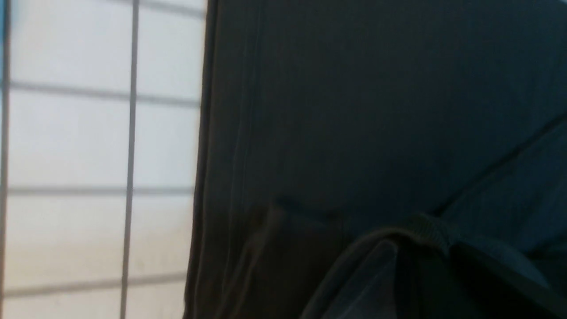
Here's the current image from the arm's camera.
the tablecloth at <66, 142> further than 66 millimetres from cam
Answer: Yes
Who's closer to the camera, the spot at pixel <455, 147> or the spot at pixel <176, 107>? Reply in plain English.
Answer: Between the spot at pixel <176, 107> and the spot at pixel <455, 147>, the nearer to the camera turns out to be the spot at pixel <176, 107>.
farther from camera: the spot at pixel <173, 298> or the spot at pixel <50, 223>? Reply in plain English.
Answer: Of the pair the spot at pixel <173, 298> and the spot at pixel <50, 223>, the one farther out is the spot at pixel <173, 298>.
